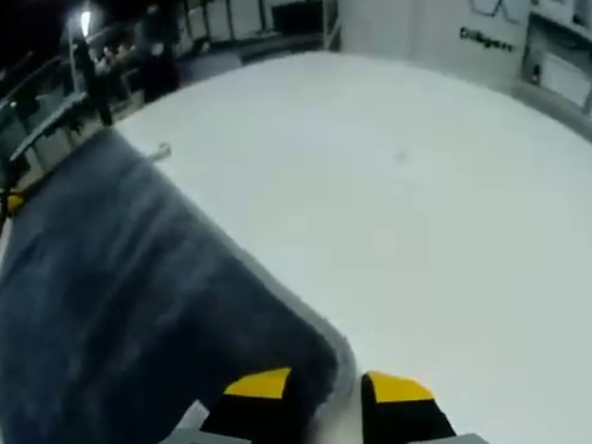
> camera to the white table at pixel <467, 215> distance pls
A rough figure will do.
178mm
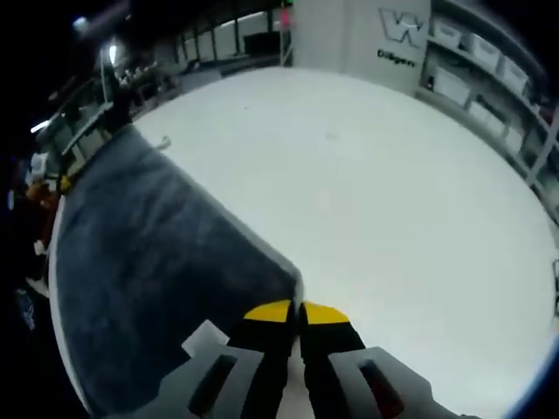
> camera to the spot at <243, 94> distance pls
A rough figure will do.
401mm
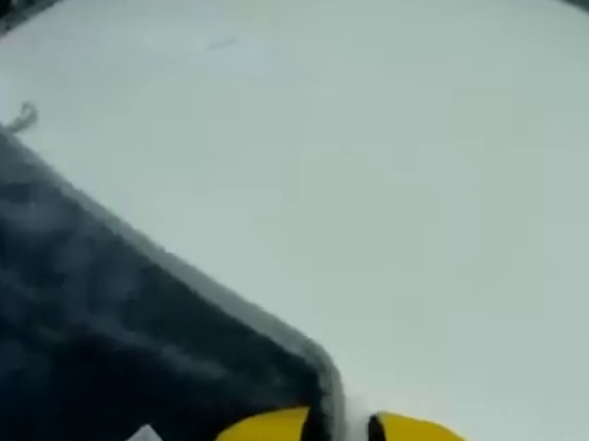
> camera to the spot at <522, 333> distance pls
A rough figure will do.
125mm
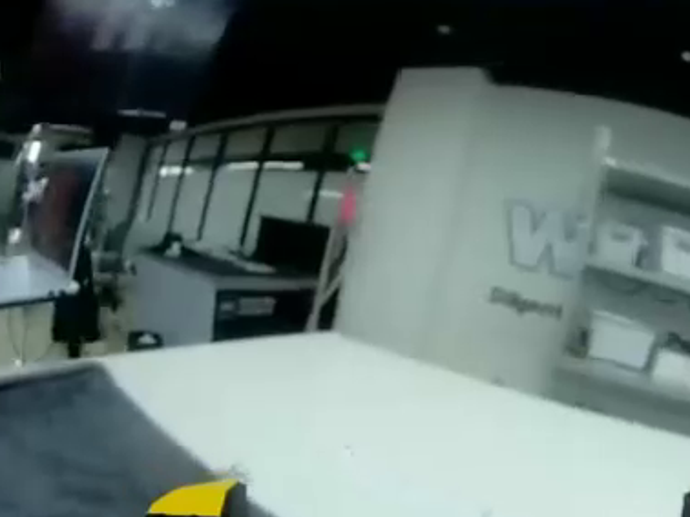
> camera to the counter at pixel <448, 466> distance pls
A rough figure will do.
478mm
